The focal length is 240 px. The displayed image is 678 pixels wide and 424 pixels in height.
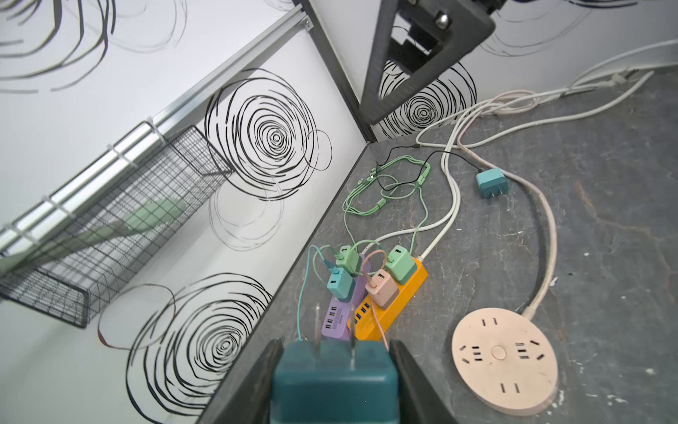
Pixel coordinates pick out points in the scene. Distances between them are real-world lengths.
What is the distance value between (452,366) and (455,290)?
0.330 feet

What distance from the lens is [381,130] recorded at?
87.3 cm

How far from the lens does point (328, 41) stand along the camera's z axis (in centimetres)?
72.3

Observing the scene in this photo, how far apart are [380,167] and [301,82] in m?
0.33

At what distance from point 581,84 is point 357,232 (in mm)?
557

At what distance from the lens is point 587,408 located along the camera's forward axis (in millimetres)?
232

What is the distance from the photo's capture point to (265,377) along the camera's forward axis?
0.07 metres

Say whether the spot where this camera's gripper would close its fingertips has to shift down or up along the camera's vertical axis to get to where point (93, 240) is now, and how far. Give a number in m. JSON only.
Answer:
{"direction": "up", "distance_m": 0.021}

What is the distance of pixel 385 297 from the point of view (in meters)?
0.37

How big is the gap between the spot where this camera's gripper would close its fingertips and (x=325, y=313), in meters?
0.41

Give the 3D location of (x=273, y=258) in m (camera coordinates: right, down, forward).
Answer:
(-0.174, 0.112, 0.655)

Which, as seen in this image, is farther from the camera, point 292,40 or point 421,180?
point 292,40

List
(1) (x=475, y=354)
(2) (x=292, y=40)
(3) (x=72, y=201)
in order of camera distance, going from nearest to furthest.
1. (1) (x=475, y=354)
2. (3) (x=72, y=201)
3. (2) (x=292, y=40)

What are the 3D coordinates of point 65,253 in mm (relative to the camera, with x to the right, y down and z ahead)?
(-316, 41, 275)

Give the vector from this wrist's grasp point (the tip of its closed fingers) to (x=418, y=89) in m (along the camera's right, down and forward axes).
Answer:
(0.053, -0.125, 0.056)

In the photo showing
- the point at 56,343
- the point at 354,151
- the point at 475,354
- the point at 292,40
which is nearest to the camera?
the point at 475,354

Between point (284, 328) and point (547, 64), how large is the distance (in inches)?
31.02

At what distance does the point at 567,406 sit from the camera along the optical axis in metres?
0.24

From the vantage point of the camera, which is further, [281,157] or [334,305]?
[281,157]

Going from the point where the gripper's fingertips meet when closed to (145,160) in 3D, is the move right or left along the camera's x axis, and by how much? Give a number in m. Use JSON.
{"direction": "left", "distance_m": 0.348}

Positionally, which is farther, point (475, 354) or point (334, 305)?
point (334, 305)

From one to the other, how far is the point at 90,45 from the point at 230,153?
26.7 cm

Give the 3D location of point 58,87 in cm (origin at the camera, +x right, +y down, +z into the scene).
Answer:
(-44.2, -19.1, 37.6)

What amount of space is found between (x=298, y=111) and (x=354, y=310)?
1.779 ft

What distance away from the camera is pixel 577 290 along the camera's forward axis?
291mm

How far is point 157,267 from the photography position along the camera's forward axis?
0.48 meters

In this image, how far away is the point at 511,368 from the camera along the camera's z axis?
10.20 inches
